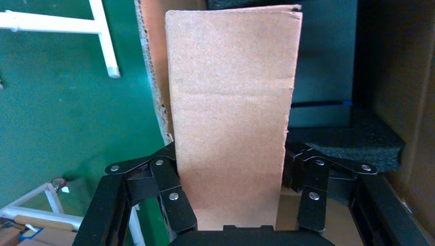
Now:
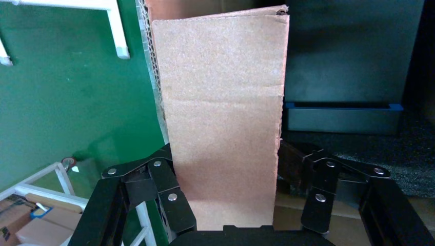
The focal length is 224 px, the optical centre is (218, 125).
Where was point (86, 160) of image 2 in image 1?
[76, 180]
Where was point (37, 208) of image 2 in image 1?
[27, 230]
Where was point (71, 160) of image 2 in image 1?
[61, 180]
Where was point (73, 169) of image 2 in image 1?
[63, 189]
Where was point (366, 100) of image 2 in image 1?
[325, 99]
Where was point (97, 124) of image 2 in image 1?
[88, 143]
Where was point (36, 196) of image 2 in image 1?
[25, 217]
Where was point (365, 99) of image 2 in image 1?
[324, 99]
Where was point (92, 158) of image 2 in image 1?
[83, 177]
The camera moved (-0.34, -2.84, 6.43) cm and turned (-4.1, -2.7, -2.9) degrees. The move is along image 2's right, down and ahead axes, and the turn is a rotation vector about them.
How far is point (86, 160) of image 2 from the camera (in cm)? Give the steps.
Same point in image 1: (76, 180)
Lens distortion: small
With the camera's turn undone = (76, 180) rotated by (4.1, 2.7, 2.9) degrees = (90, 155)
Shift in y = 155 − 160 = -5 px, too small to triangulate
Depth ≈ 200.6 cm
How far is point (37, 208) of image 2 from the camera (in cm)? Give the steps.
Same point in image 1: (27, 230)
Lens distortion: small
With the camera's turn undone = (27, 230) rotated by (4.1, 2.7, 2.9) degrees = (45, 199)
Shift in y = 199 − 208 = -9 px, too small to triangulate
Depth ≈ 129.1 cm
